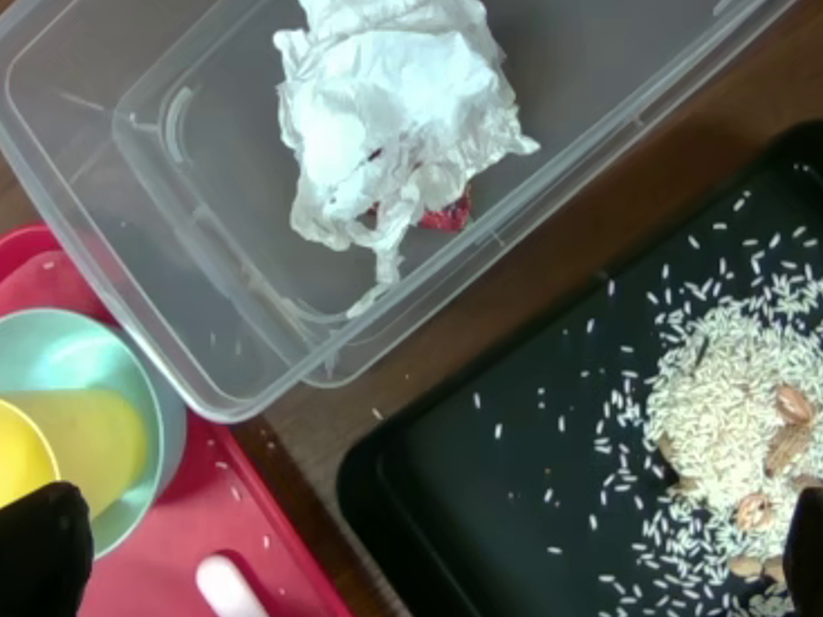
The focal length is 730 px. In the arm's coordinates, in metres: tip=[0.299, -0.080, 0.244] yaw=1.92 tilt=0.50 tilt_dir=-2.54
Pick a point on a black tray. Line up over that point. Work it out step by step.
Black tray: pixel (451, 517)
Going straight down, the gripper lands at: (511, 355)
Gap right in the image ~ -0.028 m
Gap up in the image ~ -0.078 m
Image right, in the arm's axes = (cos(yaw), sin(yaw)) = (cos(1.92), sin(1.92)) = (-0.342, 0.940)
Image up, in the arm's axes = (-sin(yaw), cos(yaw)) = (-0.940, -0.342)
Move = gap right * image right + gap up * image up = -0.028 * (-0.342, 0.940) + (-0.078) * (-0.940, -0.342) = (0.083, 0.000) m
New position = tip + move = (0.299, -0.080) + (0.083, 0.000) = (0.382, -0.080) m
Distance to move = sqrt(0.083**2 + 0.000**2) = 0.083 m
Lined up to begin with (within 0.02 m)? 0.083 >= 0.02, so no
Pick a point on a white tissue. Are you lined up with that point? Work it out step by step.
White tissue: pixel (395, 90)
Going straight down, the gripper lands at: (511, 355)
Gap right in the image ~ -0.047 m
Gap up in the image ~ 0.116 m
Image right, in the arm's axes = (cos(yaw), sin(yaw)) = (cos(1.92), sin(1.92)) = (-0.342, 0.940)
Image up, in the arm's axes = (-sin(yaw), cos(yaw)) = (-0.940, -0.342)
Move = gap right * image right + gap up * image up = -0.047 * (-0.342, 0.940) + 0.116 * (-0.940, -0.342) = (-0.093, -0.084) m
New position = tip + move = (0.299, -0.080) + (-0.093, -0.084) = (0.206, -0.164) m
Distance to move = sqrt((-0.093)**2 + (-0.084)**2) = 0.125 m
Lined up (within 0.02 m)? 0.125 >= 0.02, so no
